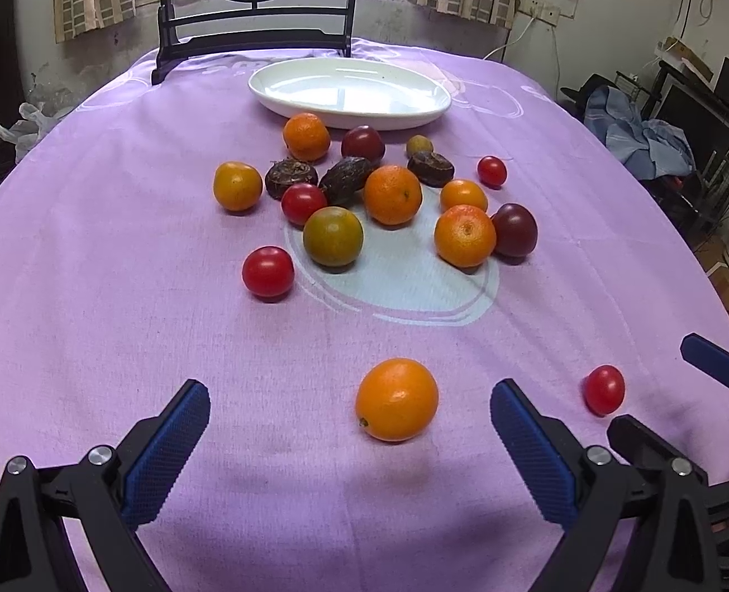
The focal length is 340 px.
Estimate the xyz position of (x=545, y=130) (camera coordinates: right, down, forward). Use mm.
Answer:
(281, -250, 431)

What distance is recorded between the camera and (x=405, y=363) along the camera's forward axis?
150 mm

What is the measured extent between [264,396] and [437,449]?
9.0cm

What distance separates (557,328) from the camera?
0.21 m

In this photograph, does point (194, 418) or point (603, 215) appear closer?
point (194, 418)

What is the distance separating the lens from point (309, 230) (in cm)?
20.1

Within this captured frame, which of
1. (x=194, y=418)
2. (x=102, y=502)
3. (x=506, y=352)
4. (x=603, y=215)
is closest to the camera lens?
(x=102, y=502)

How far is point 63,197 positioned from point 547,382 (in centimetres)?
43.1

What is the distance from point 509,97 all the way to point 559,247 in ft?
1.27

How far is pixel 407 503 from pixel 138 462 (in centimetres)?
11.8

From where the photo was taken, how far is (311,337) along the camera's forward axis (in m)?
0.19

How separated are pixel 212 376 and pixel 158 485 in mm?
101

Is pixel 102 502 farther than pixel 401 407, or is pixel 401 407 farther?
pixel 401 407

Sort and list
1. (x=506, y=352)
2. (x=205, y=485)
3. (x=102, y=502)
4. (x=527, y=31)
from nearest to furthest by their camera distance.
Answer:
(x=102, y=502), (x=205, y=485), (x=506, y=352), (x=527, y=31)

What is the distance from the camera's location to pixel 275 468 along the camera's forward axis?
141 millimetres

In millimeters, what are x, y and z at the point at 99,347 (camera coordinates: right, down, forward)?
(-157, 32, 159)

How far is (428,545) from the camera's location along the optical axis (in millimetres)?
124

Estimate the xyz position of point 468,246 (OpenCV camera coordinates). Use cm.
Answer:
(6.8, -3.2, 21.6)

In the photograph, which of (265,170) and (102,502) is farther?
(265,170)

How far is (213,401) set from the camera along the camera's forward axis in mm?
156

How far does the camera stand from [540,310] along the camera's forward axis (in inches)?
8.61

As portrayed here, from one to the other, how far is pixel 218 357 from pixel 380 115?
25.8 cm

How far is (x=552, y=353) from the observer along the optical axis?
197mm
